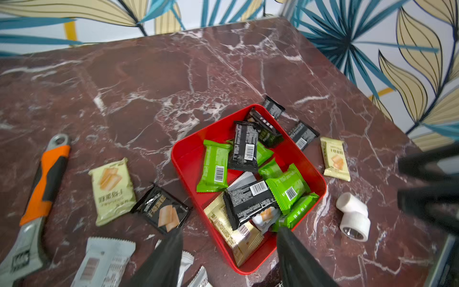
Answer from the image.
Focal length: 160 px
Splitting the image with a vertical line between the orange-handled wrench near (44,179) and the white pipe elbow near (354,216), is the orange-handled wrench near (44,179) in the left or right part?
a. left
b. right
a.
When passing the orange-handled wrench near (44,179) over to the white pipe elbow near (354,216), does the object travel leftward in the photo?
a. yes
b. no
b.
